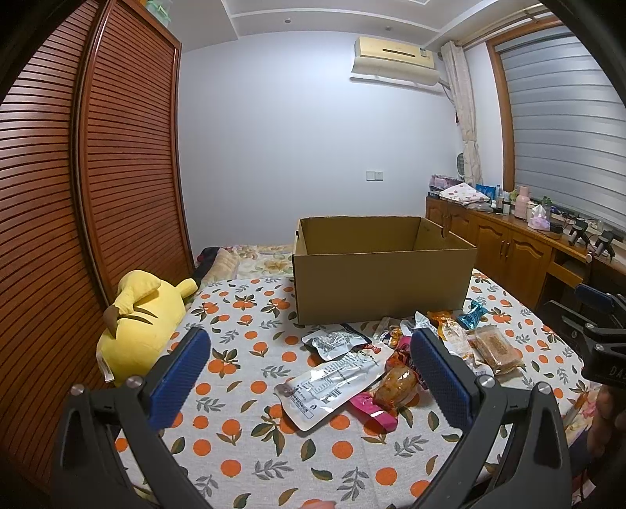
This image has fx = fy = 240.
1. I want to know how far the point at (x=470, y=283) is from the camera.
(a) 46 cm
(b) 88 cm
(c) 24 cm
(a)
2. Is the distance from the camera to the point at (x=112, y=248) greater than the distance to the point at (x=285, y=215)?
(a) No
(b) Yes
(a)
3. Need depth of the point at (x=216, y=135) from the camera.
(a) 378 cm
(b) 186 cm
(b)
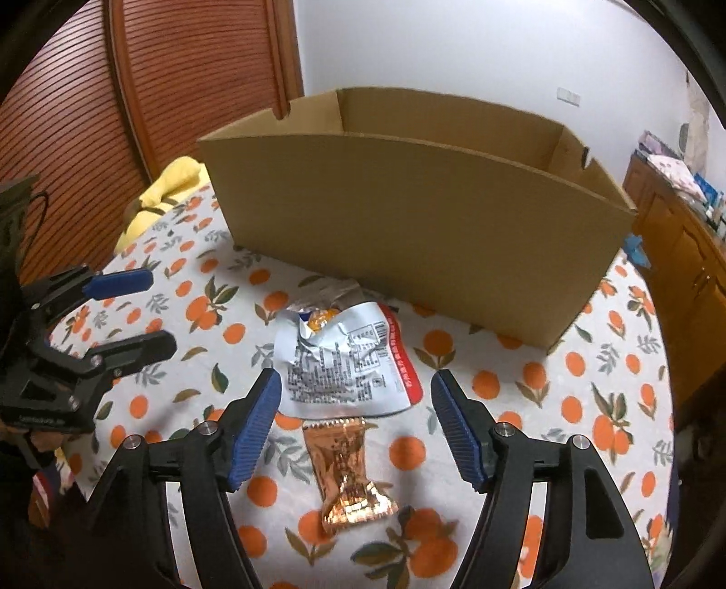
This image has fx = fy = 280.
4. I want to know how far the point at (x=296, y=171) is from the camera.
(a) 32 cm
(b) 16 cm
(b)
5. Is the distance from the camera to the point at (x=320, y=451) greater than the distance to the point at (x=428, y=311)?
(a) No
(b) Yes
(a)
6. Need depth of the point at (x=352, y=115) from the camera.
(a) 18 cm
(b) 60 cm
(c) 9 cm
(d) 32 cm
(d)
